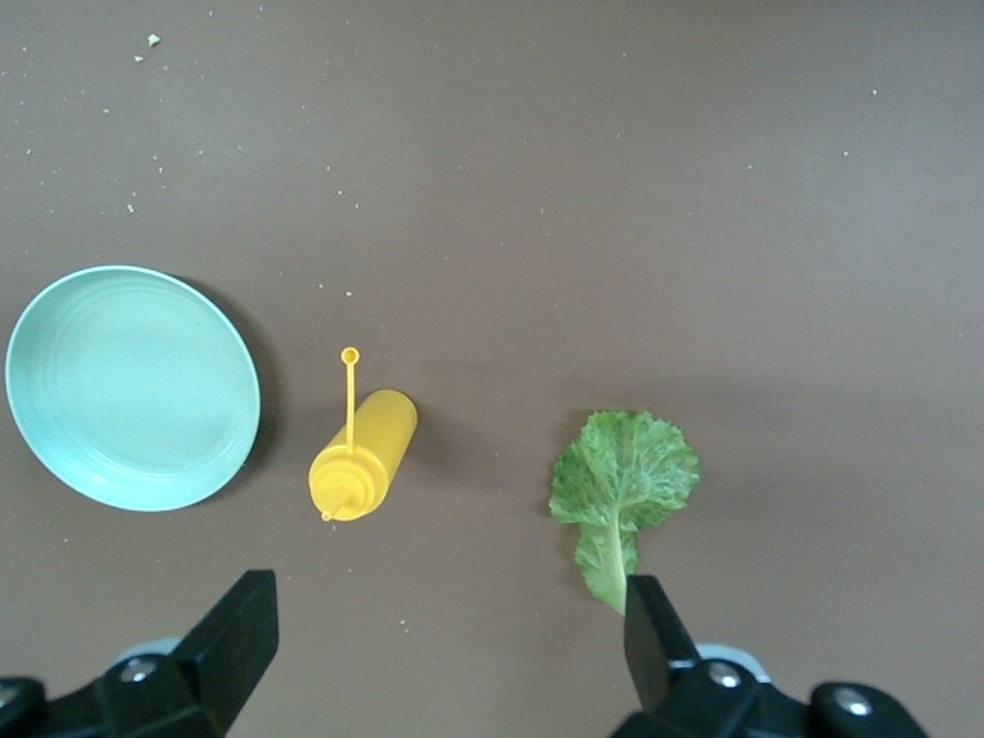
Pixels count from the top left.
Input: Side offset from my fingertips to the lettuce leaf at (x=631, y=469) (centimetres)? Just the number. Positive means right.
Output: 12.3
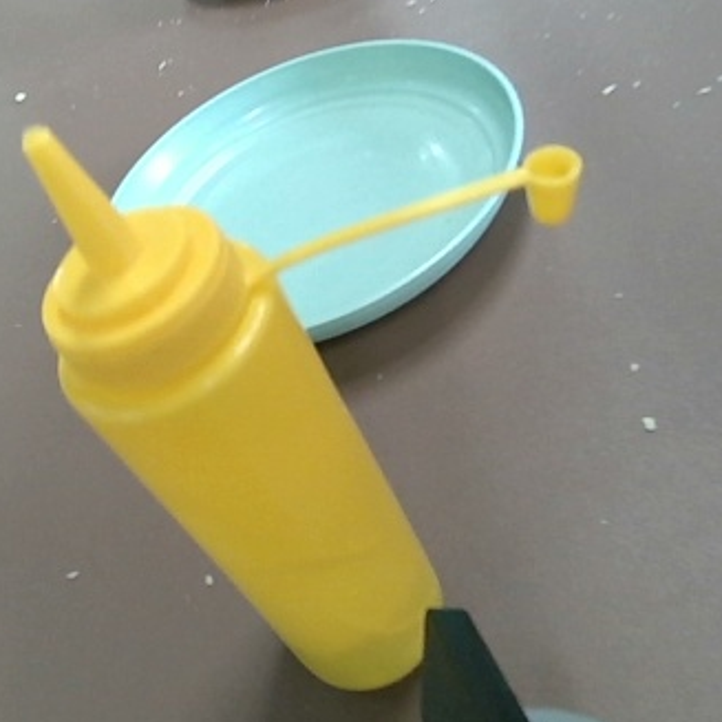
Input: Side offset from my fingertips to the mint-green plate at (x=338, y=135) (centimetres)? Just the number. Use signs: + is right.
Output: 6.3
